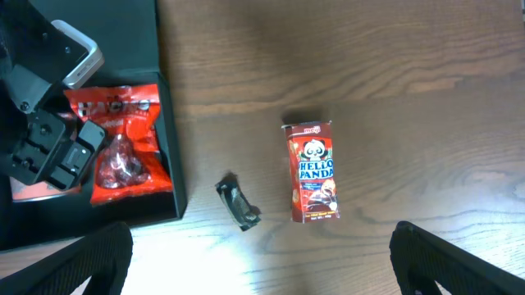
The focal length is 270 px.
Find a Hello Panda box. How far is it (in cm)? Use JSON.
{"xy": [308, 135], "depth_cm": 37.7}
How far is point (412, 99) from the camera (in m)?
0.463
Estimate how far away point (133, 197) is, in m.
0.376
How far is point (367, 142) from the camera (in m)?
0.448
